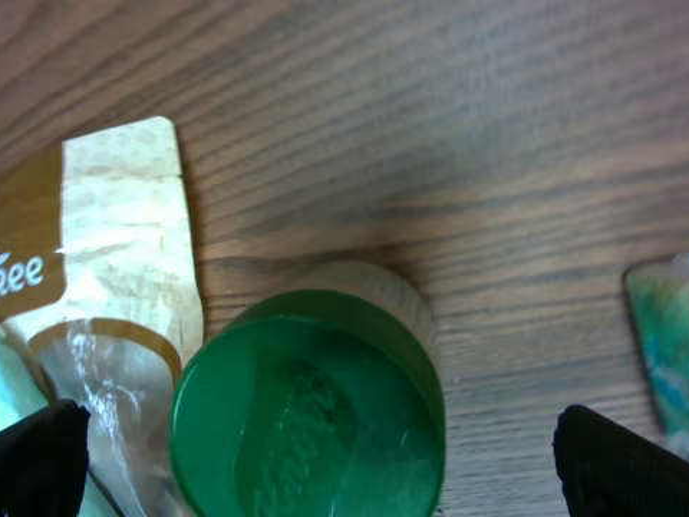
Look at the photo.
Tell me how much farther the gripper must advance to line up with the green-lidded jar at pixel (306,410).
Answer: 0.9 cm
how much do we shift the wrist sideways to center the fingers on the green-lidded jar at pixel (306,410)
Answer: 0.6 cm left
